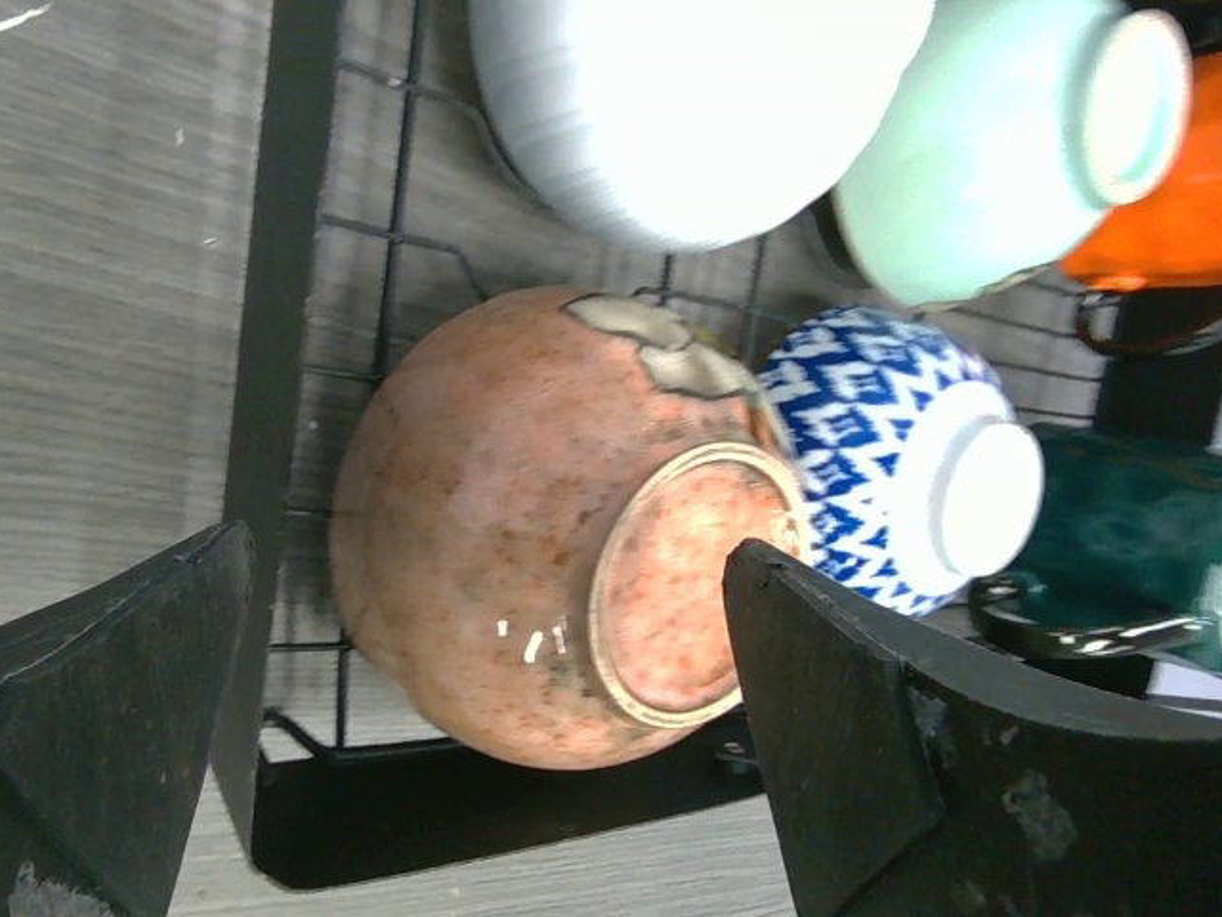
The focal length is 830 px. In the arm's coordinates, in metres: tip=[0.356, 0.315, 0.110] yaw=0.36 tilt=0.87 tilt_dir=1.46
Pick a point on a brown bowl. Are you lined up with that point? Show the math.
Brown bowl: pixel (564, 472)
Where the gripper would land, going straight down: (418, 523)
Gap right in the image ≈ 0.025 m
Gap up in the image ≈ 0.012 m
Image right, in the arm's axes = (cos(yaw), sin(yaw)) = (cos(0.36), sin(0.36)) = (0.936, 0.352)
Image up, in the arm's axes = (-sin(yaw), cos(yaw)) = (-0.352, 0.936)
Move = gap right × image right + gap up × image up = 0.025 × (0.936, 0.352) + 0.012 × (-0.352, 0.936) = (0.019, 0.020) m
Target = tip + move = (0.356, 0.315) + (0.019, 0.020) = (0.375, 0.335) m
Length of the move = √(0.019² + 0.020²) = 0.028 m
Lined up (within 0.02 m)? 0.028 ≥ 0.02, so no
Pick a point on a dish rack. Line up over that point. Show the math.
Dish rack: pixel (361, 801)
Where the gripper would land, going straight down: (418, 523)
Gap right in the image ≈ -0.006 m
Gap up in the image ≈ -0.075 m
Image right, in the arm's axes = (cos(yaw), sin(yaw)) = (cos(0.36), sin(0.36)) = (0.936, 0.352)
Image up, in the arm's axes = (-sin(yaw), cos(yaw)) = (-0.352, 0.936)
Move = gap right × image right + gap up × image up = -0.006 × (0.936, 0.352) + (-0.075) × (-0.352, 0.936) = (0.021, -0.072) m
Target = tip + move = (0.356, 0.315) + (0.021, -0.072) = (0.377, 0.243) m
Length of the move = √(0.021² + (-0.072)²) = 0.075 m
Lined up before the move (within 0.02 m)? 0.075 ≥ 0.02, so no
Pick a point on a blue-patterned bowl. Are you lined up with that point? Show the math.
Blue-patterned bowl: pixel (919, 457)
Where the gripper would land, going straight down: (418, 523)
Gap right in the image ≈ 0.158 m
Gap up in the image ≈ 0.006 m
Image right, in the arm's axes = (cos(yaw), sin(yaw)) = (cos(0.36), sin(0.36)) = (0.936, 0.352)
Image up, in the arm's axes = (-sin(yaw), cos(yaw)) = (-0.352, 0.936)
Move = gap right × image right + gap up × image up = 0.158 × (0.936, 0.352) + 0.006 × (-0.352, 0.936) = (0.146, 0.061) m
Target = tip + move = (0.356, 0.315) + (0.146, 0.061) = (0.502, 0.376) m
Length of the move = √(0.146² + 0.061²) = 0.158 m
Lined up (within 0.02 m)? 0.158 ≥ 0.02, so no
